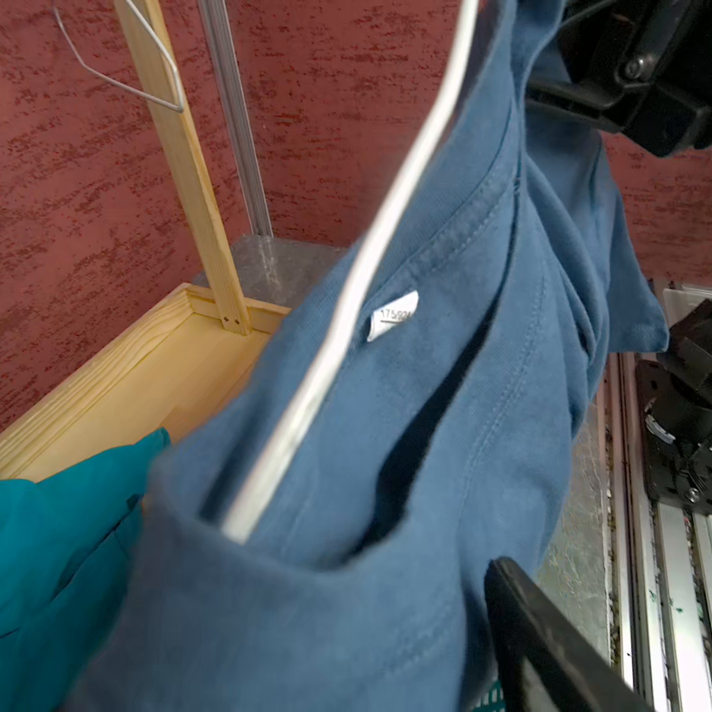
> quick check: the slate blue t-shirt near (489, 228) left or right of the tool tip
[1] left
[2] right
[2] right
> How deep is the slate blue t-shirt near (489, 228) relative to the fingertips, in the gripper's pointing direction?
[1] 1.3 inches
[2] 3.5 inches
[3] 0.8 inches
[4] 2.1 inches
[4] 2.1 inches
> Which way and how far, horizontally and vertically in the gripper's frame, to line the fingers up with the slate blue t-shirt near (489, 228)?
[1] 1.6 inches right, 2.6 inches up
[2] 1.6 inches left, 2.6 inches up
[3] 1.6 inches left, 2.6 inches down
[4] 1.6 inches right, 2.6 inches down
[1] 1.6 inches right, 2.6 inches up
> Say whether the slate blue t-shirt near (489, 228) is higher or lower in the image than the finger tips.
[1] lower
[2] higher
[2] higher
